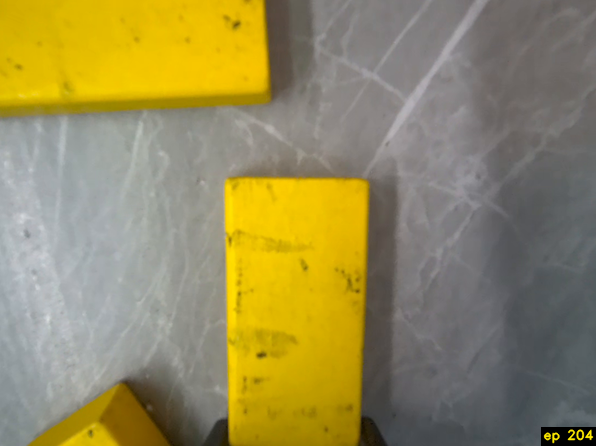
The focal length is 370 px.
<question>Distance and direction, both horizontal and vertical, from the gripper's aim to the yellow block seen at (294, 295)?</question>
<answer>1 mm to the left and 42 mm up</answer>
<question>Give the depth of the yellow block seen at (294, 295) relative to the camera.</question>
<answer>roughly 78 mm</answer>
